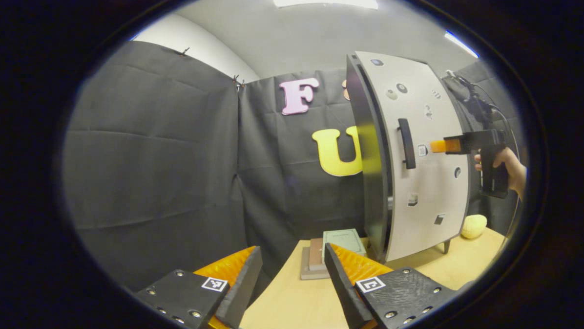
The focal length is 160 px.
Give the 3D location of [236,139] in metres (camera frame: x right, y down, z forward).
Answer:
(-0.407, -0.212, 1.074)

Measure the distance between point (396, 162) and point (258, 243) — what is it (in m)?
1.07

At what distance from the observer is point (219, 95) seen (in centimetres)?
96.0

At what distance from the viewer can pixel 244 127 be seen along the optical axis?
3.525 feet

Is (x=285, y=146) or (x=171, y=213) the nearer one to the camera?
(x=171, y=213)

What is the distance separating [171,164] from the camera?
567 mm

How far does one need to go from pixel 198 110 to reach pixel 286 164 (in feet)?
2.24

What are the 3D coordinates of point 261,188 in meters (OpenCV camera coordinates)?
(-0.203, 0.183, 1.006)

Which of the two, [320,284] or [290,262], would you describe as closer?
[320,284]

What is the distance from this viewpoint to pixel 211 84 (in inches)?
34.27

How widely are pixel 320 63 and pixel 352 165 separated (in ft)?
8.00

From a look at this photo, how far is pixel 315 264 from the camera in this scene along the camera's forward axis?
0.52 m

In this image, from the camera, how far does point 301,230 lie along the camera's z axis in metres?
0.96

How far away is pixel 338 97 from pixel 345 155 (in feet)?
1.62

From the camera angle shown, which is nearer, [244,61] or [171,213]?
[171,213]

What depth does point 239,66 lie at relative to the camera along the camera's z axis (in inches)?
73.34

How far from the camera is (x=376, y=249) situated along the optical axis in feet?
1.52

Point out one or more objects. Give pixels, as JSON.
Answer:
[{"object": "cabinet", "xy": [406, 158]}, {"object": "light wooden table", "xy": [299, 304]}]
